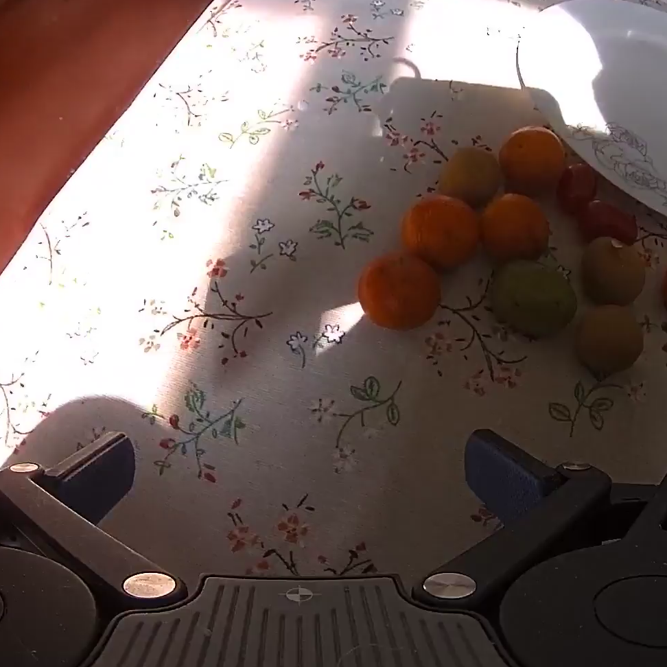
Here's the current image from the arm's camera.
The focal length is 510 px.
Any idea how wide the orange at pixel <396, 286> is? 0.032 meters
Which is nearer to the camera, would you say: the orange at pixel <396, 286> or the white plate? the orange
